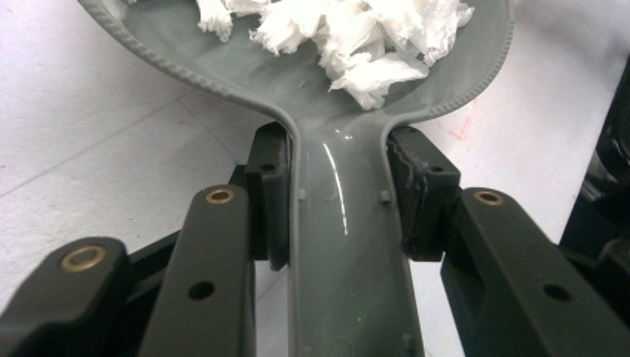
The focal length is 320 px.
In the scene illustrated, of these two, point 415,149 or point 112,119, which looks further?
point 112,119

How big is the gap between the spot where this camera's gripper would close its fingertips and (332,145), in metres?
0.010

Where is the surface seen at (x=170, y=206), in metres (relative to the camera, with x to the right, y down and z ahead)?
(-0.060, 0.011, 0.133)

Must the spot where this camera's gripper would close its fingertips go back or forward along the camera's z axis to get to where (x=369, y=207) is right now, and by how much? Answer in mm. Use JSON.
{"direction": "back", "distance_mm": 19}

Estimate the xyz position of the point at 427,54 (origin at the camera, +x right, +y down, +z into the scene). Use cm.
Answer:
(4.3, -4.8, 12.3)

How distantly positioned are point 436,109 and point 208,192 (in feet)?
0.259

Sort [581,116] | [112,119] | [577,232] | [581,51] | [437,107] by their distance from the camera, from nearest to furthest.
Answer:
[437,107]
[112,119]
[581,116]
[581,51]
[577,232]

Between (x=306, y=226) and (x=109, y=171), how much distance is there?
0.096m

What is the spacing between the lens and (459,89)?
0.387 feet

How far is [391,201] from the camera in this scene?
89 mm

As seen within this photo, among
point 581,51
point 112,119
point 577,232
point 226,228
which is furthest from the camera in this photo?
point 577,232

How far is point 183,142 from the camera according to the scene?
0.146 meters

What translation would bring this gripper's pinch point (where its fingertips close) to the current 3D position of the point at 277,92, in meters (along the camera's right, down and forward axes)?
(-0.019, -0.028, 0.016)

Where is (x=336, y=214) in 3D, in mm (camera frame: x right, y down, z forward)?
(6, 10, 88)

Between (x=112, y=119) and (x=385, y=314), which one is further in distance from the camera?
(x=112, y=119)

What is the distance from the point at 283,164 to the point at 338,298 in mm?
36

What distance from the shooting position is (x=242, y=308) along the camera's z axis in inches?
1.92

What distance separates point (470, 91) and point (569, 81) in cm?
23.1

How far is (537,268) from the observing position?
0.056 meters

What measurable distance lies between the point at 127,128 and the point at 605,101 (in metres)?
0.364

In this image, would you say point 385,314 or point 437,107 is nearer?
point 385,314

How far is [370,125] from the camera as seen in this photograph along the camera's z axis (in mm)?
102

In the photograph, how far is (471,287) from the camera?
0.069 m

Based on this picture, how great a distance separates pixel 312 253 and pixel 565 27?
373 mm

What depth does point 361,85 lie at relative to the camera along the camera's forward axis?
0.116m

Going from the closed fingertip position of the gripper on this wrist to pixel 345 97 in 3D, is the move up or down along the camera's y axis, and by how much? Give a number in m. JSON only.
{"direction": "up", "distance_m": 0.027}

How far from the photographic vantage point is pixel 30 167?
12.3cm
